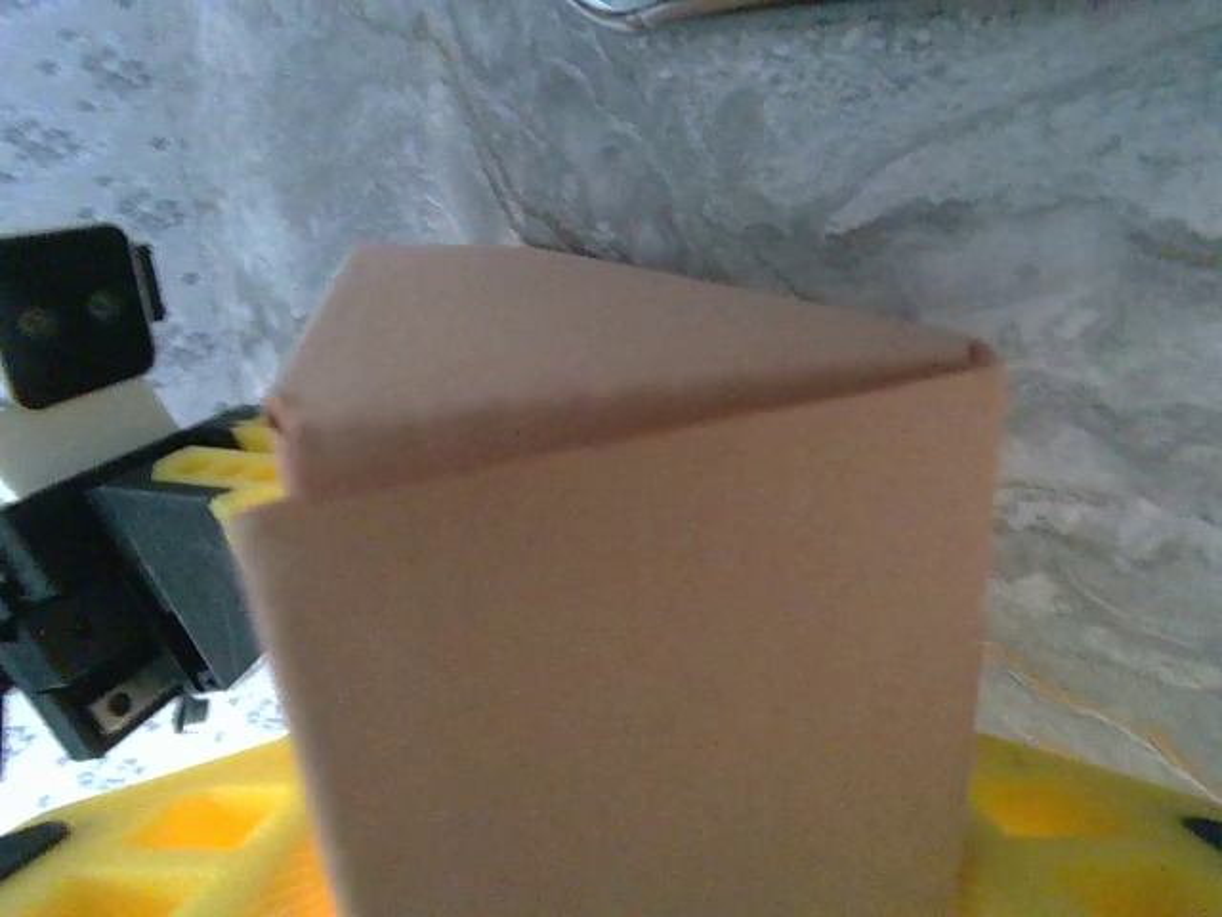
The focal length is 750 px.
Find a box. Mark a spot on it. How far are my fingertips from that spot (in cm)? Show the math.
Where the fingertips would meet: at (622, 741), depth ≈ 9.3 cm
Box: at (617, 572), depth ≈ 4.6 cm
Ahead = object depth - fingertip depth = 4.6 - 9.3 = -4.7 cm
Right of the fingertips ≈ -0.1 cm
Down from the fingertips ≈ -2.8 cm
Distance = √(ahead² + right² + down²) = √((-4.7)² + (-0.1)² + (-2.8)²) = 5.5 cm
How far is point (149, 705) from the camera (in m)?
0.196
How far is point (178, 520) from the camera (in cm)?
16.6
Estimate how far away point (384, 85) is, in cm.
22.7
